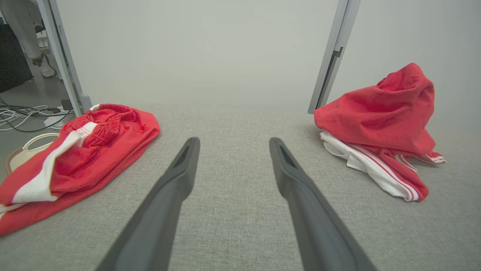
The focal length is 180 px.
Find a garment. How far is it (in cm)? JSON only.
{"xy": [373, 121], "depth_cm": 25.0}
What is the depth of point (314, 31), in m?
0.616
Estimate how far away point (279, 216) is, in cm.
20.3
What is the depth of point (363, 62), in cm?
65.4
